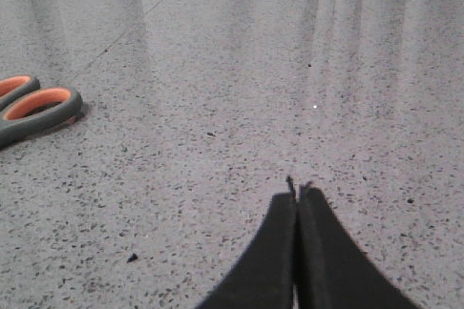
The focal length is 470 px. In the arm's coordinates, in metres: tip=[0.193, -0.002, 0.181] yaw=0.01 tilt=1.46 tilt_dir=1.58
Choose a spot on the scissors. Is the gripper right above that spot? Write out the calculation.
Scissors: pixel (25, 109)
Spot straight below the gripper: below the image
Offset right in the image ≈ -0.178 m
Offset up in the image ≈ 0.183 m
Image right, in the arm's axes = (cos(yaw), sin(yaw)) = (cos(0.01), sin(0.01)) = (1.000, 0.010)
Image up, in the arm's axes = (-sin(yaw), cos(yaw)) = (-0.010, 1.000)
Move = offset right × image right + offset up × image up = -0.178 × (1.000, 0.010) + 0.183 × (-0.010, 1.000) = (-0.180, 0.181) m
Target = tip + move = (0.193, -0.002) + (-0.180, 0.181) = (0.013, 0.179) m
Length of the move = √((-0.180)² + 0.181²) = 0.255 m
Lined up (within 0.02 m)? 0.255 ≥ 0.02, so no
